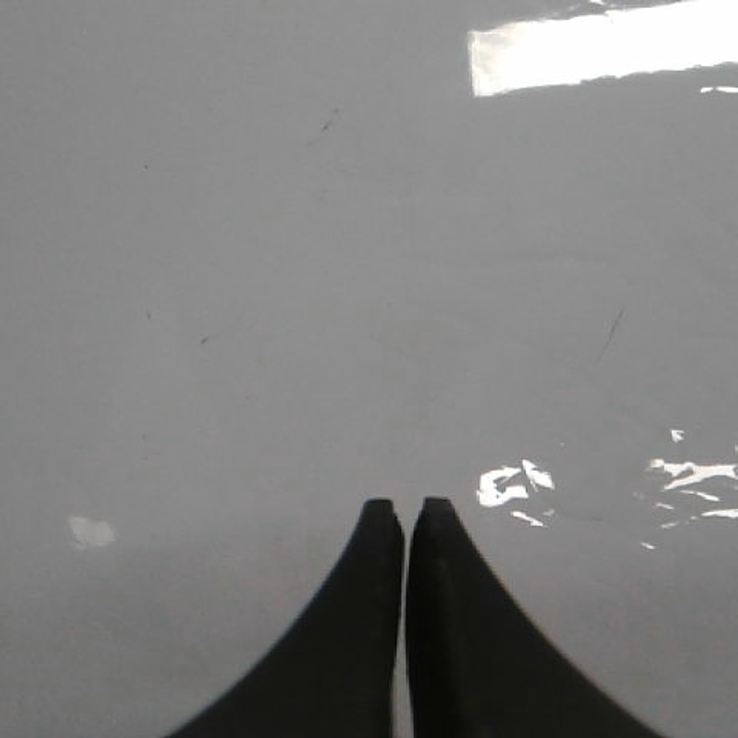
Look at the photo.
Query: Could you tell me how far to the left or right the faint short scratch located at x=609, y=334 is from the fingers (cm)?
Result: 6 centimetres to the right
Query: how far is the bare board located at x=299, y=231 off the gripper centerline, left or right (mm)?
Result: 29 millimetres to the left
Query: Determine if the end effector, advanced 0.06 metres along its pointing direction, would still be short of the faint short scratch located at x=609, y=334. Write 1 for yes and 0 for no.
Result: 1
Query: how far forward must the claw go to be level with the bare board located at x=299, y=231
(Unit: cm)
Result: around 11 centimetres
